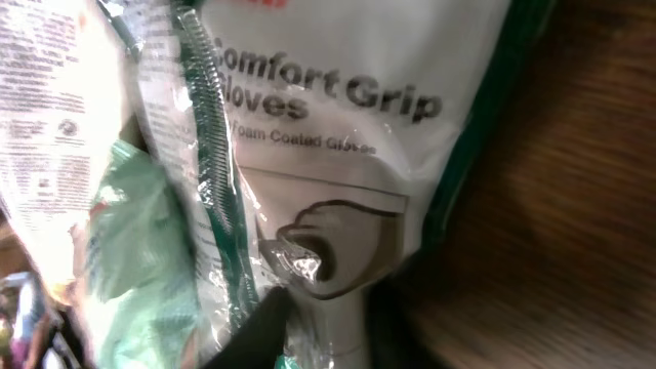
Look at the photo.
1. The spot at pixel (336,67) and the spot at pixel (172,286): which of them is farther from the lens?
The spot at pixel (172,286).
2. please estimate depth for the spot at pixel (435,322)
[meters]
Approximately 0.089 metres.
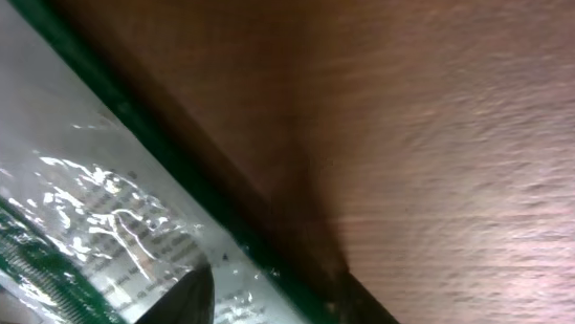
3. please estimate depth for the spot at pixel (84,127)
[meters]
Approximately 0.083 metres.
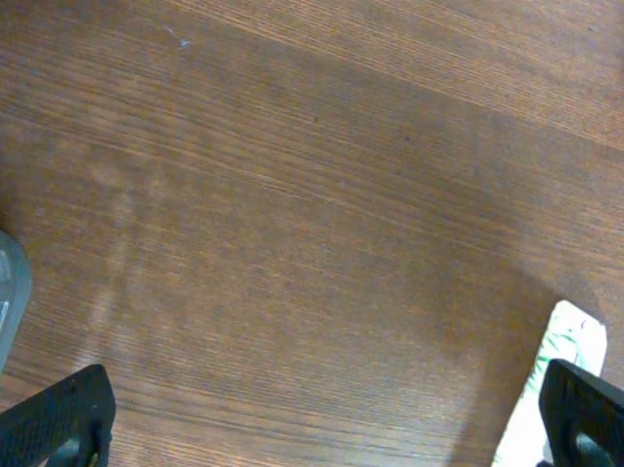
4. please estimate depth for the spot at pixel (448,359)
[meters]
Approximately 0.303 metres.
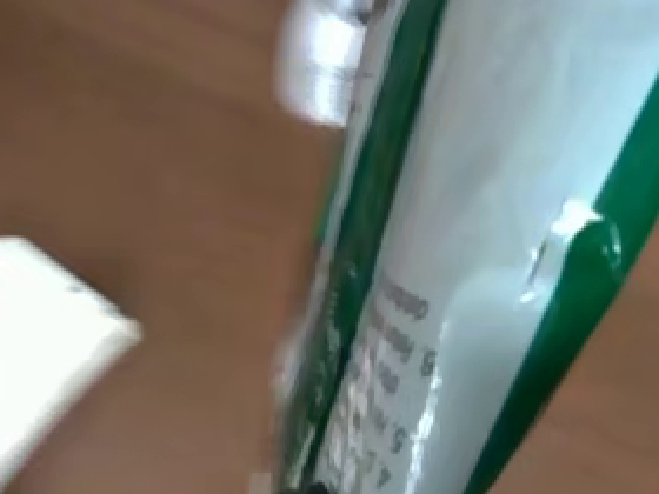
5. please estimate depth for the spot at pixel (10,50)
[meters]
Approximately 0.423 metres.
